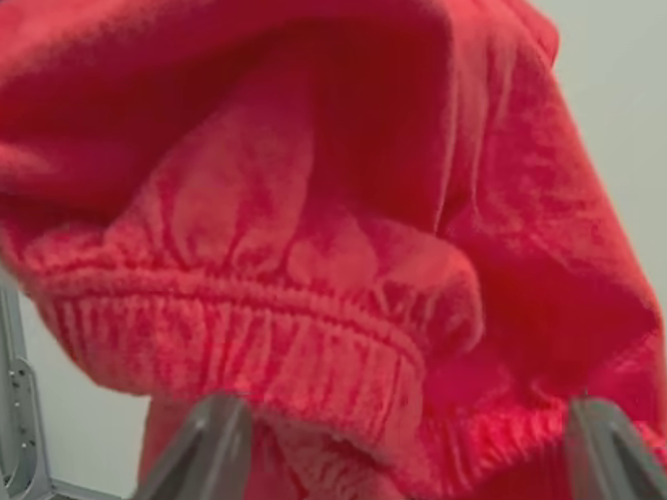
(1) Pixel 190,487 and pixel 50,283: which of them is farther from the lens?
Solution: Pixel 50,283
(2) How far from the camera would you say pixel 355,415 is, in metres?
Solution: ~0.118 metres
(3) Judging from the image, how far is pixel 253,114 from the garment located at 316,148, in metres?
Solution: ~0.011 metres
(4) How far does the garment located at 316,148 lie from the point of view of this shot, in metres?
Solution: ~0.128 metres
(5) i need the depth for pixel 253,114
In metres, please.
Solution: ~0.125 metres
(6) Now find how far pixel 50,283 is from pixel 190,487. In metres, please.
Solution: ~0.043 metres
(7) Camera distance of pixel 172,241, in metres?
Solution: ~0.119 metres
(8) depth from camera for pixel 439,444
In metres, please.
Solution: ~0.140 metres
